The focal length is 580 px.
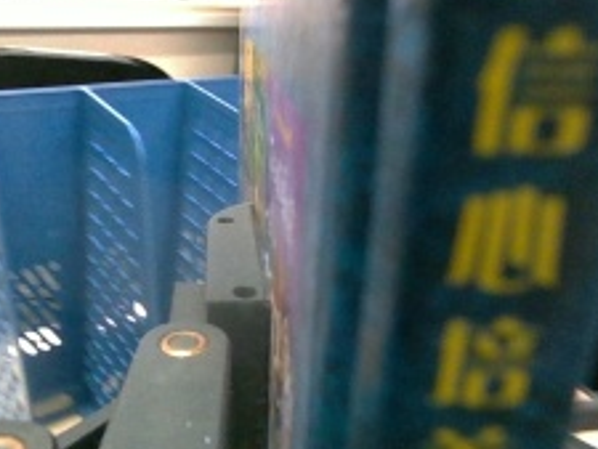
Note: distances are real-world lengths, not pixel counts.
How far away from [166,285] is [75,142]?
0.550ft

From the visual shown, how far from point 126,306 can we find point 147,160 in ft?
0.39

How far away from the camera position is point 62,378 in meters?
0.47

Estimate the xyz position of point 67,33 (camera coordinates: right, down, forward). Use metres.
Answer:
(-0.700, -0.581, 1.663)

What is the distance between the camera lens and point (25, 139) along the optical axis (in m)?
0.36

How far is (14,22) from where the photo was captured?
1.47 meters

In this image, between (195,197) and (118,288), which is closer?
(118,288)

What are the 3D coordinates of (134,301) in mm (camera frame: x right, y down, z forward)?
(-109, 51, 370)

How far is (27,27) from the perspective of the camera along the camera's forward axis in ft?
4.98

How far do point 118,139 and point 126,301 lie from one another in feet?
0.36

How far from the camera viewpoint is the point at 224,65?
2.18m

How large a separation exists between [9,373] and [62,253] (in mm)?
115

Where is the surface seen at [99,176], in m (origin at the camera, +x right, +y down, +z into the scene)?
(-0.134, -0.032, 0.375)

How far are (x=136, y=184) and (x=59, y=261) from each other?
0.419 ft

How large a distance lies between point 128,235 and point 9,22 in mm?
1406

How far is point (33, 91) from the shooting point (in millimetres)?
352

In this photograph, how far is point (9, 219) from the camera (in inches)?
14.92

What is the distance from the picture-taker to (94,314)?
433 millimetres

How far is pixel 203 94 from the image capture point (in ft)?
1.36
